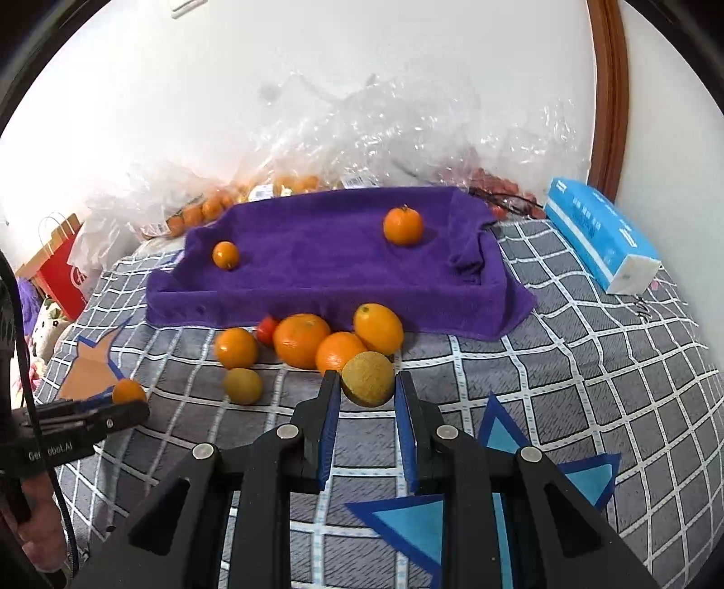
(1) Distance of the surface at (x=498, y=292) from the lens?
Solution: roughly 7.3 inches
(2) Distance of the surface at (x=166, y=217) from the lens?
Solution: roughly 14.5 inches
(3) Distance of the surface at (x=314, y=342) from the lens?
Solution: roughly 7.3 inches
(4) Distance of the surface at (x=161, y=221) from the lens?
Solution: roughly 14.6 inches
